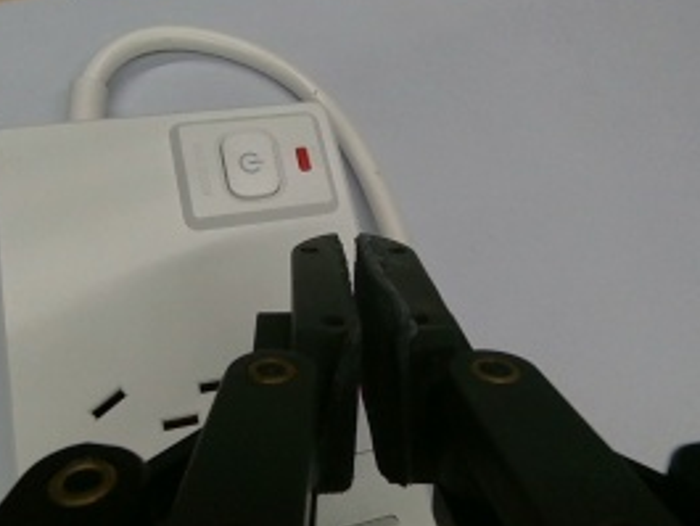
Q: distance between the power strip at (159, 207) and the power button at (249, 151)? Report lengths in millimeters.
26 millimeters
